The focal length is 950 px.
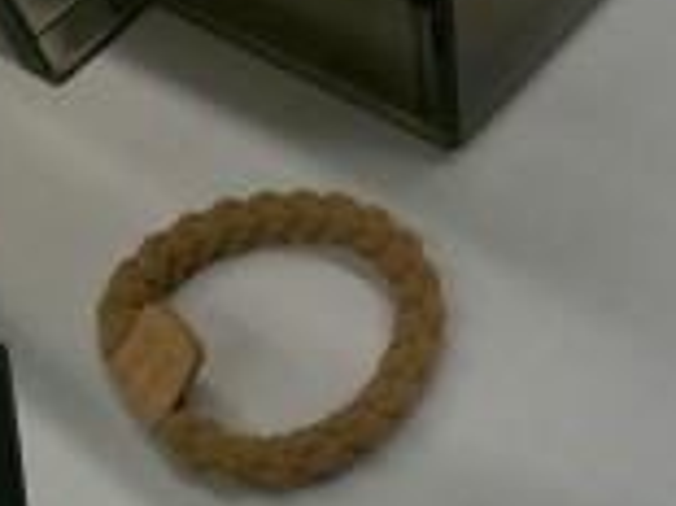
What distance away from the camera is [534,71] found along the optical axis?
18.6cm

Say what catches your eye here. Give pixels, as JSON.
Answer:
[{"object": "tan braided hair tie", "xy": [276, 333]}]

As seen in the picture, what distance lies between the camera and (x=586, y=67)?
0.185 m

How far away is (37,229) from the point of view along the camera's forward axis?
181 mm

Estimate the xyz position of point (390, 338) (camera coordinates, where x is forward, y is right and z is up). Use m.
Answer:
(0.148, 0.008, -0.014)

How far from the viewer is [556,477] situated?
137 mm

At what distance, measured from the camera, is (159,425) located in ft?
0.474

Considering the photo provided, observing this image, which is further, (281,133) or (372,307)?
(281,133)

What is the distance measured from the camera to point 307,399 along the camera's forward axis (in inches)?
5.94

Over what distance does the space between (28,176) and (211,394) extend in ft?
0.217

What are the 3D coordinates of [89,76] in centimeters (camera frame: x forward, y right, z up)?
(20.5, -5.2, 3.7)

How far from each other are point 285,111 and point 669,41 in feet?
0.250

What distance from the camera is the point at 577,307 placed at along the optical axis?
0.503ft

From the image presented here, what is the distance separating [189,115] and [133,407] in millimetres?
66

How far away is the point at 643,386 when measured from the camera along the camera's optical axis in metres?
0.144

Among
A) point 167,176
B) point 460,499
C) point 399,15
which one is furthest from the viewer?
point 167,176

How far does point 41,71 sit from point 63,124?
10.3 centimetres

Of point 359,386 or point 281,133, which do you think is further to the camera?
point 281,133
